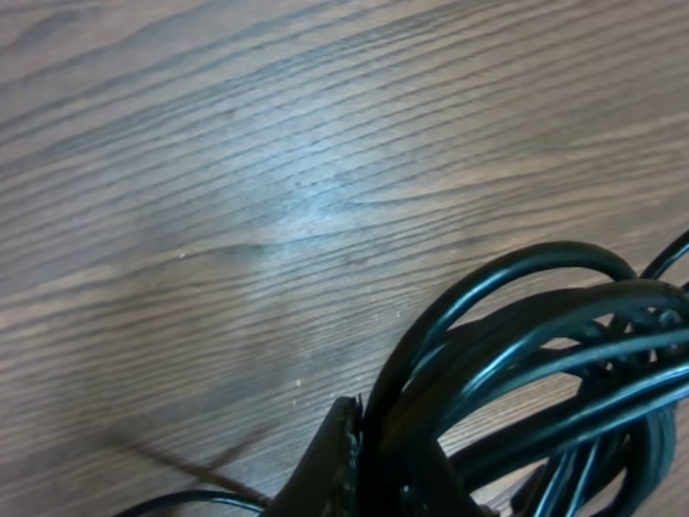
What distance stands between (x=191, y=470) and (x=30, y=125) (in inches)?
7.03

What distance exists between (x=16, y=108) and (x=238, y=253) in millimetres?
116

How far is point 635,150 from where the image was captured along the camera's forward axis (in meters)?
0.29

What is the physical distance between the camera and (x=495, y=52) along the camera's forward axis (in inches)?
10.66

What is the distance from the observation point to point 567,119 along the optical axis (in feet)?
0.92

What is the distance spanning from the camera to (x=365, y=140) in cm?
25.5

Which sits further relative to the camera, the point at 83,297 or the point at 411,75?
the point at 411,75

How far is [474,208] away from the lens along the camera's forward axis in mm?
268

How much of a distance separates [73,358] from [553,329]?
218 mm

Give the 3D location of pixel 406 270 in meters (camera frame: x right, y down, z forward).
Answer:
(0.035, 0.007, 0.260)

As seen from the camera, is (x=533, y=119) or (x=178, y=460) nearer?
(x=178, y=460)

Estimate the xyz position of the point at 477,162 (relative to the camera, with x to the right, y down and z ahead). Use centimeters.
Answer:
(7.8, -5.6, 26.8)

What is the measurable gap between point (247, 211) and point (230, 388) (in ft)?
0.29

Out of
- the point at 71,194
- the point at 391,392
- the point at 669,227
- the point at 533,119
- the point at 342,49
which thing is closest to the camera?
the point at 391,392

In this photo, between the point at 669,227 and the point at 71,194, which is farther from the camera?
the point at 669,227

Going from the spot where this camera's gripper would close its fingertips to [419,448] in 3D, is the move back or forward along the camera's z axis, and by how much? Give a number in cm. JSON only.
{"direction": "back", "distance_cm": 2.5}

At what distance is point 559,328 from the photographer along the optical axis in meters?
0.09

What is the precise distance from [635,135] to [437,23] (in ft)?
0.50

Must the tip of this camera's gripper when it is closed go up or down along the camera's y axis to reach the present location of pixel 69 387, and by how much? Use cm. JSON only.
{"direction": "down", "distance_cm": 2.6}

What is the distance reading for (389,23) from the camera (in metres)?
0.26

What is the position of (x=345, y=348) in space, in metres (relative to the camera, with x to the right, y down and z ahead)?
(0.001, 0.048, 0.253)

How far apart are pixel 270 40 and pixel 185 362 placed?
0.17 m

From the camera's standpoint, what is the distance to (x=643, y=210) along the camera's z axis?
0.29m

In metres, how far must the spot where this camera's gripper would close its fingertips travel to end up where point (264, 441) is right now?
0.17

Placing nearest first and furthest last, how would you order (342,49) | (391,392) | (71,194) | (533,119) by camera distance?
1. (391,392)
2. (71,194)
3. (342,49)
4. (533,119)

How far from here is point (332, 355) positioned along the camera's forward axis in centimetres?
25.1

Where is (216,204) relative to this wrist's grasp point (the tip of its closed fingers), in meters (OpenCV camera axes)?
(-0.071, -0.061, 0.144)
